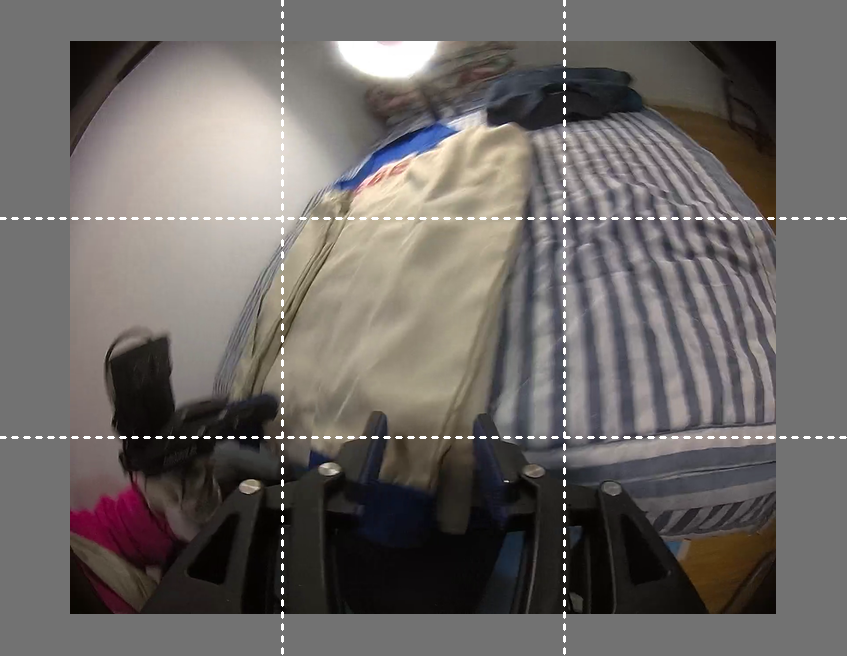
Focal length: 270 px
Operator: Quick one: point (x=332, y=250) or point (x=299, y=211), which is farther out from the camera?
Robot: point (x=299, y=211)
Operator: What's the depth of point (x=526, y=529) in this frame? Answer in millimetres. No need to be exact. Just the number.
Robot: 59
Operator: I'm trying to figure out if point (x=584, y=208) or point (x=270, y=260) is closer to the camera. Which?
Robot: point (x=584, y=208)
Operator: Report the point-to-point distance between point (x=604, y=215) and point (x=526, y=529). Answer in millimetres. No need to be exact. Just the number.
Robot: 234
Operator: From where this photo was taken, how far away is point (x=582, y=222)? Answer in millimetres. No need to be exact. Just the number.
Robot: 187
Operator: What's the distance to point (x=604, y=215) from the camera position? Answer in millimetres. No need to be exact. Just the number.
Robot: 175
